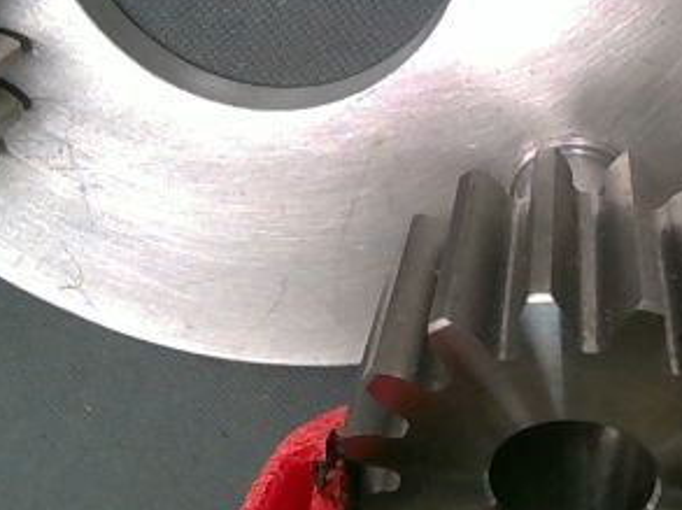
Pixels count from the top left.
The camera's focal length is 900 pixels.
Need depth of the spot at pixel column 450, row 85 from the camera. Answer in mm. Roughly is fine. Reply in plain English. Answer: Roughly 111 millimetres from the viewpoint.
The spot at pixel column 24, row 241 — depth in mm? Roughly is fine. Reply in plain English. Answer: 134 millimetres or so.
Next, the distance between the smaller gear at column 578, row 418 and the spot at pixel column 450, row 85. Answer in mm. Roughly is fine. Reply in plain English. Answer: The distance is about 51 millimetres.
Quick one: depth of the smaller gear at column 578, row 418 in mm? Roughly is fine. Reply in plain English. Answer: 75 millimetres from the camera.
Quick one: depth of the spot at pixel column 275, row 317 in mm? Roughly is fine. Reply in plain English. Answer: Around 135 millimetres.
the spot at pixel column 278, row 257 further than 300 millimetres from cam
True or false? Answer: false
